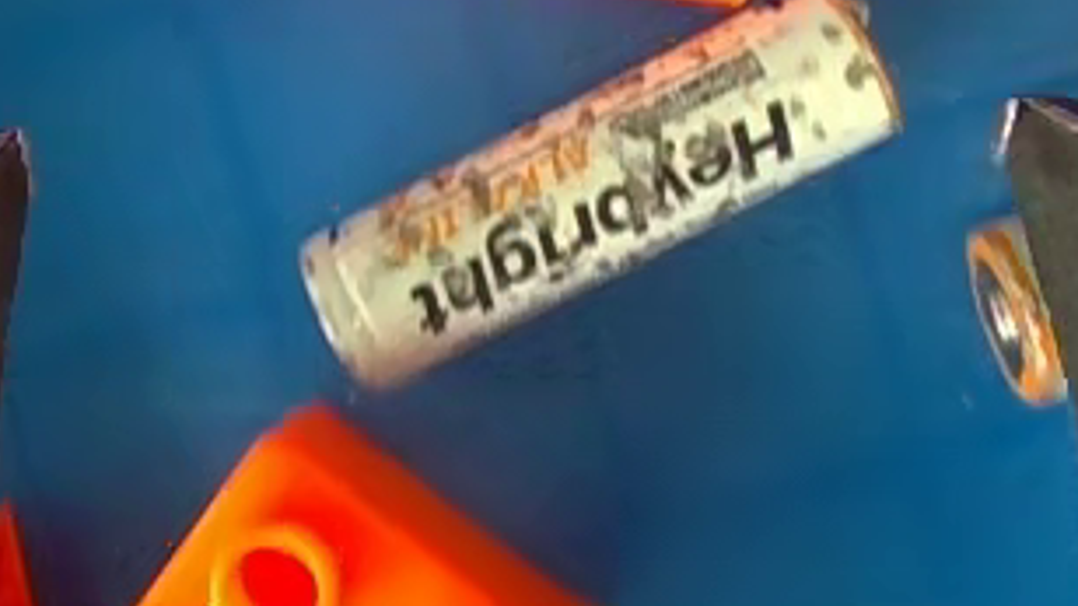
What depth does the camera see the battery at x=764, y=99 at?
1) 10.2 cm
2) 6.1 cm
1) 10.2 cm

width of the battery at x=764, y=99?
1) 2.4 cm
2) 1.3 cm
2) 1.3 cm

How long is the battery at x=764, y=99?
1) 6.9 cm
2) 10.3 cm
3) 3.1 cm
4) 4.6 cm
4) 4.6 cm

